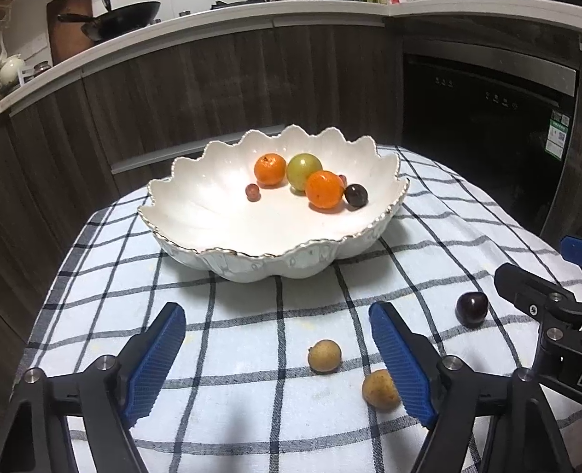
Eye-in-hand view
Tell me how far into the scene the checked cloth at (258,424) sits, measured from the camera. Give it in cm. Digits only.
15.2

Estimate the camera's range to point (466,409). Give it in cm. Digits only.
5.4

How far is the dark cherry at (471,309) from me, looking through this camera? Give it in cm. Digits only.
18.2

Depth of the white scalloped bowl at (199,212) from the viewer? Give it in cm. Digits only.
34.0

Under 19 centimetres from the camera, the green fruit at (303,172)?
No.

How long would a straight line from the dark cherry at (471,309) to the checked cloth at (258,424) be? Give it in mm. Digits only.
175

